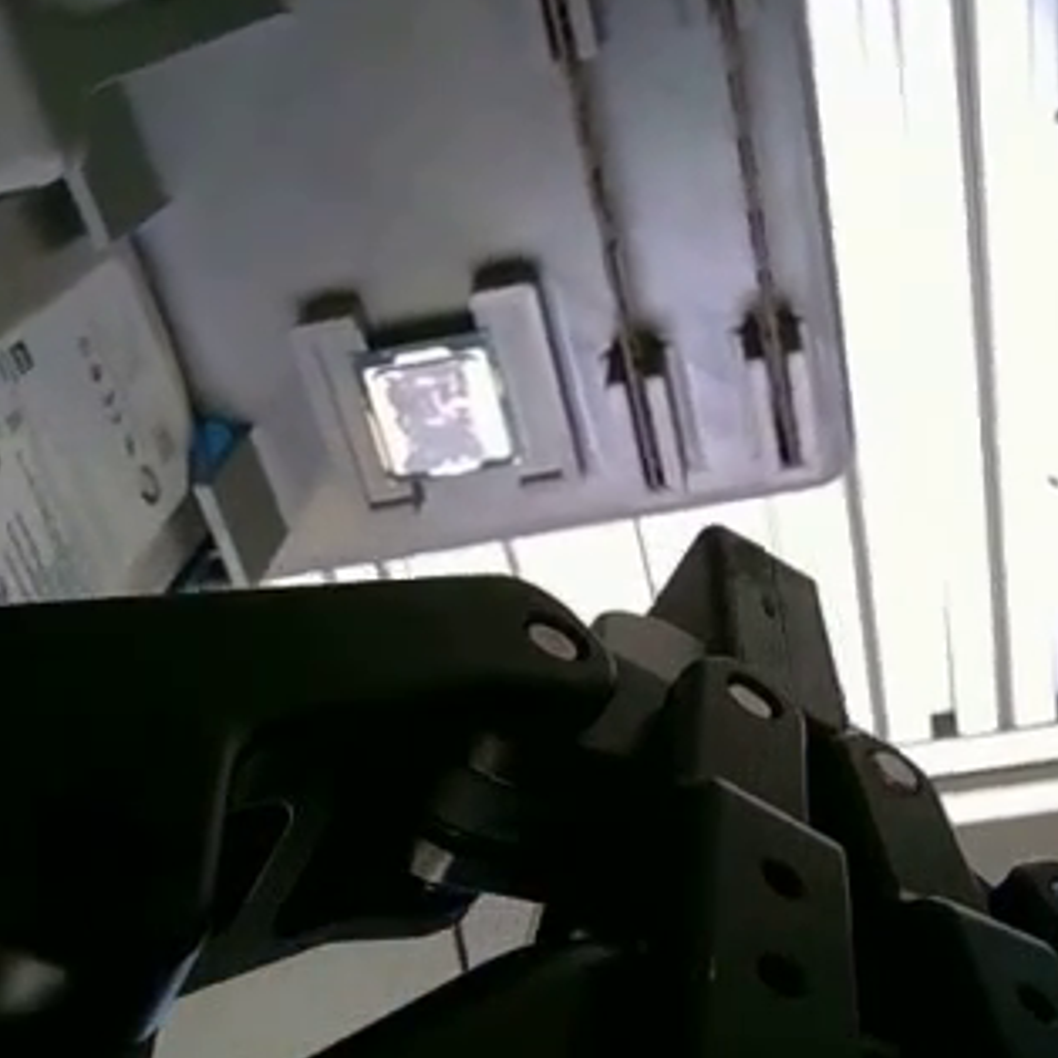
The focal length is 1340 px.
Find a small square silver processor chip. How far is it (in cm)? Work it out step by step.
Pixel: (432, 392)
Opposite edges: (373, 423), (502, 397)
Size in the image = √((502 - 373)² + (423 - 397)²) = 132 px
Physical size ≈ 3.5 cm
Distance = focal length · physical size / size in the image = 1340 · 3.5 / 132 = 35.5 cm
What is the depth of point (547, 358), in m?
0.345
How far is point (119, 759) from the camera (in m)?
0.079
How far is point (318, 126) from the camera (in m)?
0.322
